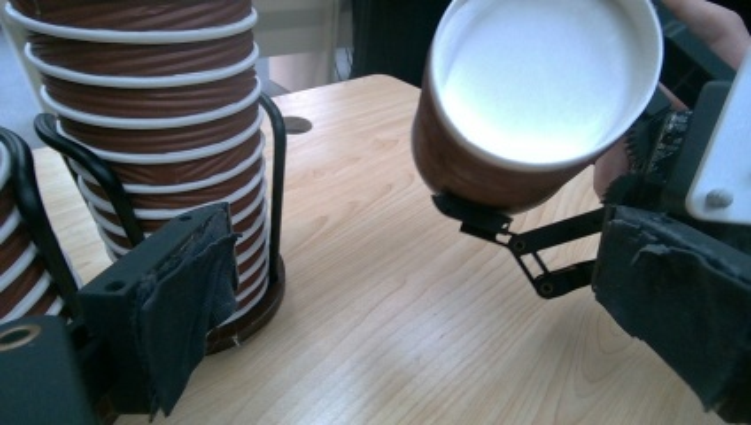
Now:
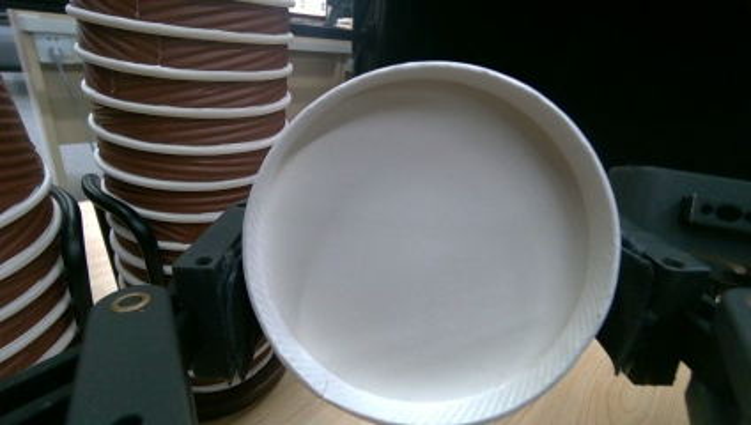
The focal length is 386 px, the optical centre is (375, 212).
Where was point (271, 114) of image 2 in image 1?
[233, 36]
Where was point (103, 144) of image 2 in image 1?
[46, 79]
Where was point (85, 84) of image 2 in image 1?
[10, 6]
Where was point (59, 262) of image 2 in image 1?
[15, 212]
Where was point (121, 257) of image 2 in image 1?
[93, 203]
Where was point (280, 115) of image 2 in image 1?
[246, 38]
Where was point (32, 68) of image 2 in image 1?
out of view
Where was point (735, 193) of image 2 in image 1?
moved
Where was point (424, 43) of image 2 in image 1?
out of view
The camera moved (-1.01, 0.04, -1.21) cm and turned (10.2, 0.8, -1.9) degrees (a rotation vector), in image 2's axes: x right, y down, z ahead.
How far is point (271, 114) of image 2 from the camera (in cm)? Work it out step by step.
In image 1: (233, 36)
Lens distortion: small
Without the rotation = (233, 36) rotated by (-10.2, -0.8, 1.9) degrees = (240, 109)
Disparity in x = 240 - 271 = -31 px
Pixels from centre = 240 - 375 = -135 px
Depth = (focal length · move right - pixels from centre · move ahead) / disparity = (386 · (-1.01) - (-135) · (-1.21)) / (-31) = (-389.86 - 163.35) / (-31) = -553.21 / (-31) = 17.8 cm
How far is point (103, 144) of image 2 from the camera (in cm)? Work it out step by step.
In image 1: (46, 79)
Lens distortion: small
Without the rotation = (46, 79) rotated by (-10.2, -0.8, 1.9) degrees = (55, 141)
Disparity in x = 55 - 103 = -48 px
Pixels from centre = 55 - 375 = -320 px
Depth = (focal length · move right - pixels from centre · move ahead) / disparity = (386 · (-1.01) - (-320) · (-1.21)) / (-48) = (-389.86 - 387.2) / (-48) = -777.06 / (-48) = 16.2 cm
